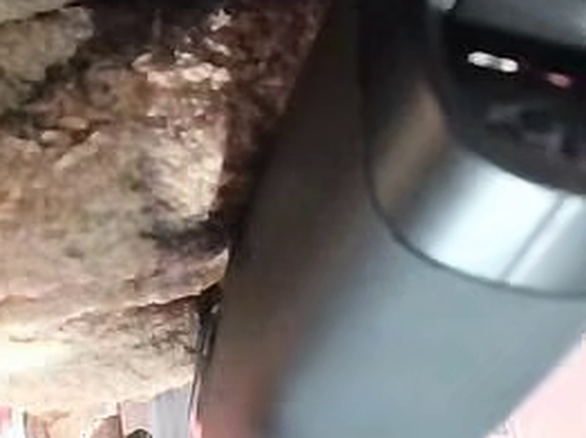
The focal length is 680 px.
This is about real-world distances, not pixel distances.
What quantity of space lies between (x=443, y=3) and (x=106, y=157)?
0.04 m

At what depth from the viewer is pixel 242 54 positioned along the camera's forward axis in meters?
0.07

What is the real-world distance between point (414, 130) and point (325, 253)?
0.02m

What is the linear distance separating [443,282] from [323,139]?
0.057 feet

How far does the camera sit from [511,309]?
0.212 ft

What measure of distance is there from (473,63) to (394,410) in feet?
0.13

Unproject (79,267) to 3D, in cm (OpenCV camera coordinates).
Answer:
(-2.4, 0.6, 7.5)

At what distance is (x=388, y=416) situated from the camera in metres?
0.08

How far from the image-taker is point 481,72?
0.209ft

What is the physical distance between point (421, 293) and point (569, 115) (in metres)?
0.02

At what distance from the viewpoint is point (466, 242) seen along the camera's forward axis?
2.39 inches

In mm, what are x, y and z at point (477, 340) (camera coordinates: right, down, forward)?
(17, 11, 68)

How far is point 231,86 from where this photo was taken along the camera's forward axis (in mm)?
73

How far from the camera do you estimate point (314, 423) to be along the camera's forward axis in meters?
0.08

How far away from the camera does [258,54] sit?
0.07 meters

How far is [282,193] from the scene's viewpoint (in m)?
0.07

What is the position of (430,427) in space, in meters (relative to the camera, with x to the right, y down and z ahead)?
(0.015, 0.023, 0.080)
